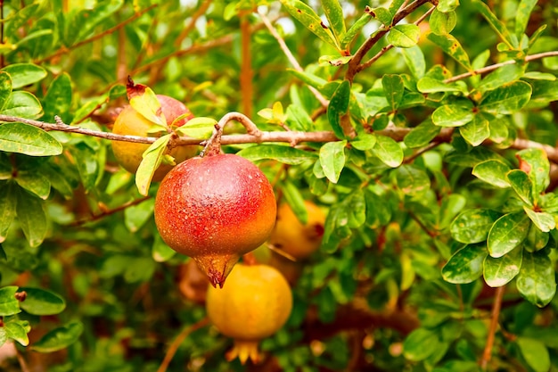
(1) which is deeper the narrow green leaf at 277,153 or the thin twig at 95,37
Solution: thin twig
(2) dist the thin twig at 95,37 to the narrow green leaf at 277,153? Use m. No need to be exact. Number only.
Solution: 0.23
